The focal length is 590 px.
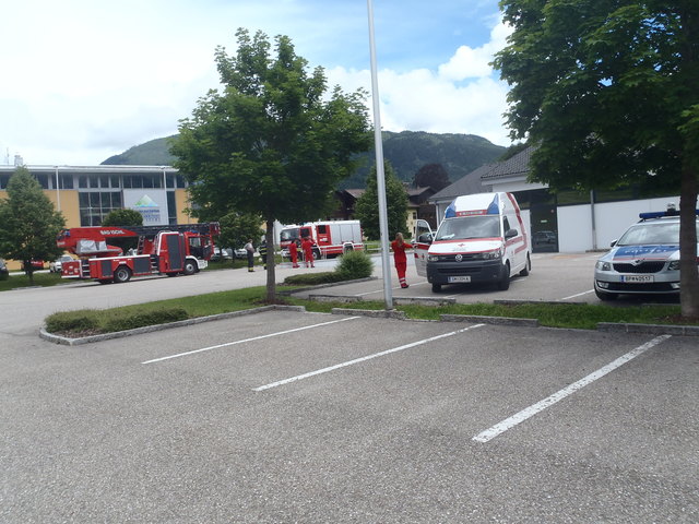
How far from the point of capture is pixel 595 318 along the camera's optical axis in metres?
9.48

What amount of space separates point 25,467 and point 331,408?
101 inches

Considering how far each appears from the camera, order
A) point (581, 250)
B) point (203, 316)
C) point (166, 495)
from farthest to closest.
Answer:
point (581, 250)
point (203, 316)
point (166, 495)

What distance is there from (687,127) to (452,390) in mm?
4198

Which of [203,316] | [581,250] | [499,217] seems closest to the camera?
[203,316]

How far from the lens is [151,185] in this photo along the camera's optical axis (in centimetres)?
7125

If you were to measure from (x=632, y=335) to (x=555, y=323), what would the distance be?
4.29ft

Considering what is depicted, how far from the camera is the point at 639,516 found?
3.25 metres

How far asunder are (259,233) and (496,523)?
38.8m

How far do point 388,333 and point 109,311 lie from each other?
669 cm

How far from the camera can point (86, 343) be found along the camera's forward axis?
419 inches

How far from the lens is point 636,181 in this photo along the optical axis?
9344 mm

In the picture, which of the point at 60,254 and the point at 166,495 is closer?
the point at 166,495

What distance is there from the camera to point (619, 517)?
325 centimetres

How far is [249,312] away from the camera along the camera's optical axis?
13633mm

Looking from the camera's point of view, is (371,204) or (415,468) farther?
(371,204)

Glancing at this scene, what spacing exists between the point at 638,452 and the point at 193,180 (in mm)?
12602

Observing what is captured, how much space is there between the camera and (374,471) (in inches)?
160

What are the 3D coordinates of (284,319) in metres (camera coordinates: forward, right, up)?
(12.38, -1.37, -1.21)

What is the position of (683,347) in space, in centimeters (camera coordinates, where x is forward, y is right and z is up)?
(732, 416, -107)

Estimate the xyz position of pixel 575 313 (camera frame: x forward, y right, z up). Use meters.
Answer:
(9.97, 3.83, -0.88)

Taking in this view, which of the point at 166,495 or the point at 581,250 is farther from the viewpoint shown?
the point at 581,250

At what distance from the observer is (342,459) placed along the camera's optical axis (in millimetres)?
4324
